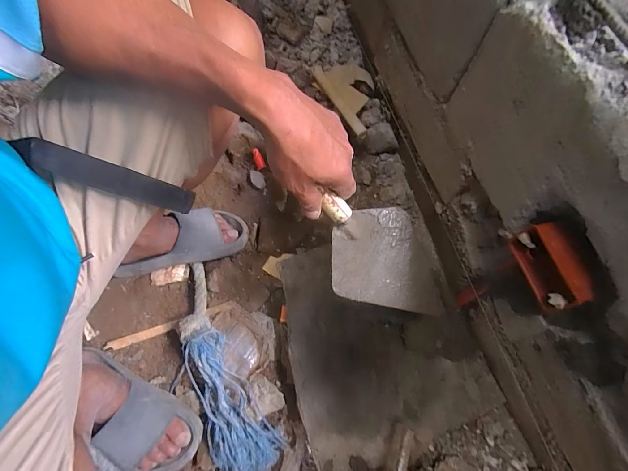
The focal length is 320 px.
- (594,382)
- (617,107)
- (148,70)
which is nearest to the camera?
(148,70)

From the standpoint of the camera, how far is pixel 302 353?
0.604 metres

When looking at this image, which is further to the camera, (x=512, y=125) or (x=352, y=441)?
(x=352, y=441)

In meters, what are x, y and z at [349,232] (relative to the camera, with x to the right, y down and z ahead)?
(0.046, -0.005, 0.426)

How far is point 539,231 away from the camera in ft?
1.342

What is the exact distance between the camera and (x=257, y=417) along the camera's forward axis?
55.7cm

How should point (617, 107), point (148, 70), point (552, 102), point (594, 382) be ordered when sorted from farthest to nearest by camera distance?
point (594, 382), point (552, 102), point (617, 107), point (148, 70)

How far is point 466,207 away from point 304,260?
318mm

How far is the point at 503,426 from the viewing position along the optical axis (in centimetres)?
58.0

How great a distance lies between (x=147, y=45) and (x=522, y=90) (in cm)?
42.0

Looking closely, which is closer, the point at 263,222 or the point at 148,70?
the point at 148,70

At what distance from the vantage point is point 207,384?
550 millimetres

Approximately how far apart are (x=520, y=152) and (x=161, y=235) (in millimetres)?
591

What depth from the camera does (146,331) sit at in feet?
2.023

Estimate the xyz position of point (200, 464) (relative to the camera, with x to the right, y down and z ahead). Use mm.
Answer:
(-188, 380, 528)

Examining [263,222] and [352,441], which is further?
[263,222]

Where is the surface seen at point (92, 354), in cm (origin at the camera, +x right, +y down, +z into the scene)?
(-38.4, 20.7, 54.9)

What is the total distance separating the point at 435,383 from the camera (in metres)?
0.591

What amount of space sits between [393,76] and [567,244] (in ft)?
1.666

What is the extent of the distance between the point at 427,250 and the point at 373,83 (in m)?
0.421

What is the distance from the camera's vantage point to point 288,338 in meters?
0.612

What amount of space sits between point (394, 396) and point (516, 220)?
0.361 meters

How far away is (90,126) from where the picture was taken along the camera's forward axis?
13.52 inches
